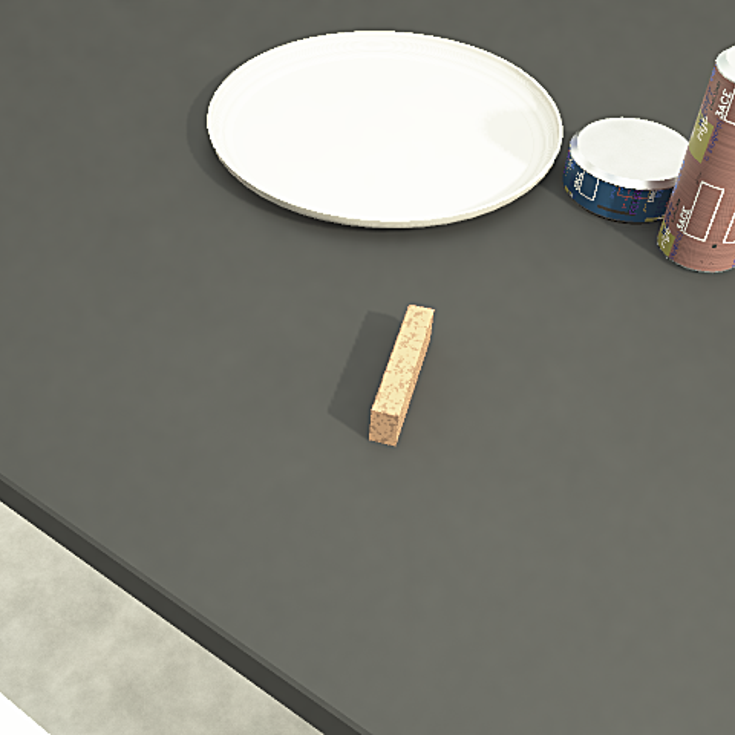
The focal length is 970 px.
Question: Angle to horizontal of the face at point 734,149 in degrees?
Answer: 90 deg

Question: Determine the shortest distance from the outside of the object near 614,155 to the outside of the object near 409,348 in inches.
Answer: 6.7 in

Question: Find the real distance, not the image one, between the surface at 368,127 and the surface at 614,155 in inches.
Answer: 7.2 in

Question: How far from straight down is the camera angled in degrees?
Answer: 44 deg

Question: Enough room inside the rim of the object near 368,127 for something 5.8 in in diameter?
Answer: yep

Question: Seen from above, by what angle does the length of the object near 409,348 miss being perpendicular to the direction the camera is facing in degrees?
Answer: 75 deg

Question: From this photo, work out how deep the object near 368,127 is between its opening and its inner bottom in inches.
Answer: 0.6 in

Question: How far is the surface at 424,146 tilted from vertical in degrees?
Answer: 90 deg

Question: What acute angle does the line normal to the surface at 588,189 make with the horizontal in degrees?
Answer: 0 deg

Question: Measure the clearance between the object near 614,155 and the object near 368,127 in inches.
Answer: 0.3 in

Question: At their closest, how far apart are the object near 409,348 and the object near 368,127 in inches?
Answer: 3.4 in

